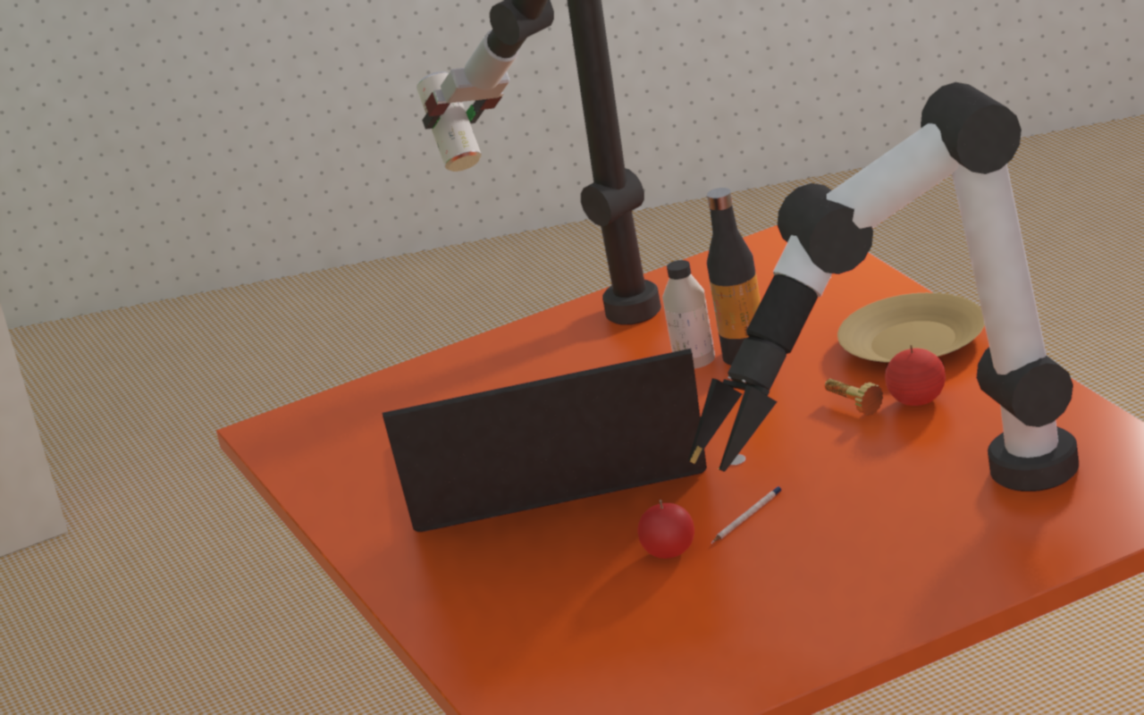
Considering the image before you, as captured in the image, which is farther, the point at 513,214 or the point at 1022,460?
the point at 513,214

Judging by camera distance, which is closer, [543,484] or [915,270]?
[543,484]

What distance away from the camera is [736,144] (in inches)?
239.22

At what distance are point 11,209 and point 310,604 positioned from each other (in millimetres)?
1553

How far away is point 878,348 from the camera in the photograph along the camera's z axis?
357.3 cm

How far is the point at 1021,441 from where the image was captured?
125.99 inches

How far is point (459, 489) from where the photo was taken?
10.887ft

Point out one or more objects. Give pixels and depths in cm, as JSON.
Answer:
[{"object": "can", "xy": [451, 129], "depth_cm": 388.4}, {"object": "bottle", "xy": [687, 314], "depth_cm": 358.5}]

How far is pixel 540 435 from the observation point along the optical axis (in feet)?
10.719

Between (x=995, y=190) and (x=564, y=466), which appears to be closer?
(x=995, y=190)

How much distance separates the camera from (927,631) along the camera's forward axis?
9.816 ft

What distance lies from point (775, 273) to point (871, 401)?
0.372 m

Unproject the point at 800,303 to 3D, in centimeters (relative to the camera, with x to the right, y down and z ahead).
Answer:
(24.9, -5.9, 308.2)

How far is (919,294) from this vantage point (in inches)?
143.38

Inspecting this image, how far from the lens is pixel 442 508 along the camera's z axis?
334.2 centimetres

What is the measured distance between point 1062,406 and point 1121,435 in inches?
5.69

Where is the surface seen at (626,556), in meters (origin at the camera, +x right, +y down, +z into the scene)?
(0.062, 0.228, 3.237)

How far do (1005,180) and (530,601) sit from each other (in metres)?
0.707
